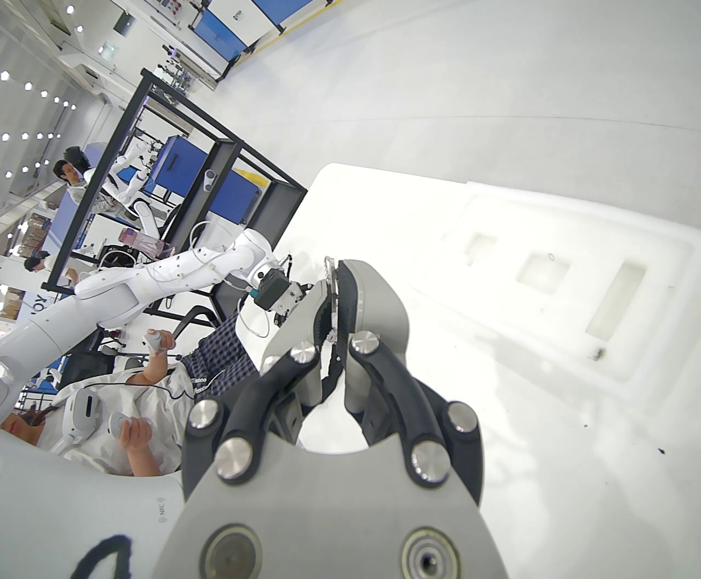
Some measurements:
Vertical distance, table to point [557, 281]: 2.8 cm
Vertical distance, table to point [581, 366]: 3.0 cm
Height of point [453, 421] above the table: 35.5 cm
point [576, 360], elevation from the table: 3.0 cm
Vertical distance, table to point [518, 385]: 0.0 cm
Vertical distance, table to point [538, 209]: 3.6 cm
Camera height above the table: 43.5 cm
